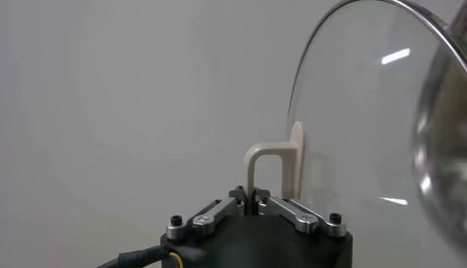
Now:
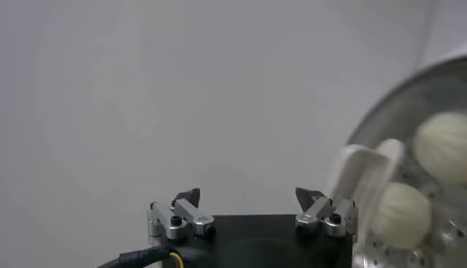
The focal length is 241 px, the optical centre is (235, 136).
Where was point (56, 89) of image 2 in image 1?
[122, 79]
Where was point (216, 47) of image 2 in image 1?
[261, 13]
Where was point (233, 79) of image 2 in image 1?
[283, 40]
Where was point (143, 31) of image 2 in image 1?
[190, 13]
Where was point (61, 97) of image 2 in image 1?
[127, 86]
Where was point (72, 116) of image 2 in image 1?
[138, 101]
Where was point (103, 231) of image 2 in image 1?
[177, 206]
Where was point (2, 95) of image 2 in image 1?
[82, 93]
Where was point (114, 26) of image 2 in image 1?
[165, 13]
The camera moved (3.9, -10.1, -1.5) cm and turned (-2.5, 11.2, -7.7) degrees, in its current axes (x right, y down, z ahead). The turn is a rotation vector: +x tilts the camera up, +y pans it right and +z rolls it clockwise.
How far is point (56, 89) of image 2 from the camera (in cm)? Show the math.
Same point in image 1: (122, 79)
Lens distortion: small
With the camera's turn undone = (122, 79) rotated by (2.5, -11.2, 7.7) degrees = (67, 40)
Shift in y = 40 - 89 = -49 px
Pixels from centre = 40 - 136 = -96 px
Depth = (focal length * move down - pixels from centre * move ahead) / shift = (241 * (-10.1) - (-96) * (-1.5)) / (-49) = (-2434.1 - 144) / (-49) = -2578.1 / (-49) = 52.6 cm
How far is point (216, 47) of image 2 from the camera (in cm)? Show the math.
Same point in image 1: (261, 13)
Lens distortion: small
With the camera's turn undone = (261, 13) rotated by (2.5, -11.2, 7.7) degrees = (231, 2)
Shift in y = 2 - 47 = -45 px
Pixels from centre = 2 - 136 = -134 px
Depth = (focal length * move down - pixels from centre * move ahead) / shift = (241 * (-10.1) - (-134) * (-1.5)) / (-45) = (-2434.1 - 201) / (-45) = -2635.1 / (-45) = 58.6 cm
